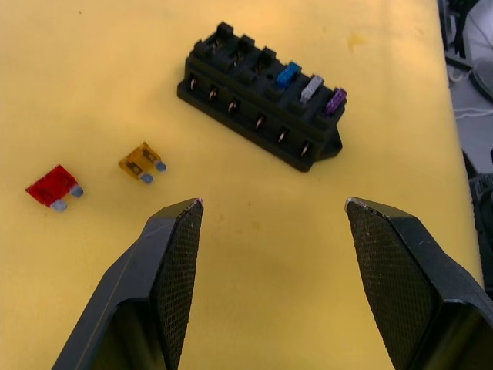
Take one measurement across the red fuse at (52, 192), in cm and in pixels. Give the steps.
True size ≈ 1.8 cm
Edges: (41, 202), (71, 177)
Size in the image = √((71 - 41)² + (202 - 177)²) = 39 px
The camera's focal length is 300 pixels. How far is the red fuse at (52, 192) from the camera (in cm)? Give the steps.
Distance = focal length · true size / size in the image = 300 · 1.8 / 39 = 13.8 cm
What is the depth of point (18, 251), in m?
0.14
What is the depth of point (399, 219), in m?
0.07
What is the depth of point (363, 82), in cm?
23.4
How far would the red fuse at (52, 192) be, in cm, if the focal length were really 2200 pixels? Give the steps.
Distance = focal length · true size / size in the image = 2200 · 1.8 / 39 = 101.5 cm
